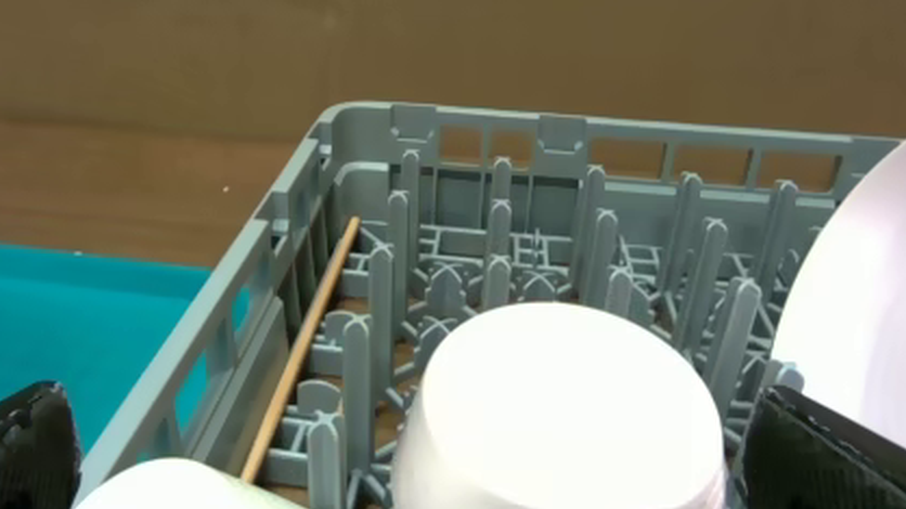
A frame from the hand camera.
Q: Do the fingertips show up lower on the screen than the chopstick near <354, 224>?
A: Yes.
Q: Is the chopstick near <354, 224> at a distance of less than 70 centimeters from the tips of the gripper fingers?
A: Yes.
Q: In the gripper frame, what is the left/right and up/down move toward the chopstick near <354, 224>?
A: Left 3.7 centimeters / down 15.3 centimeters.
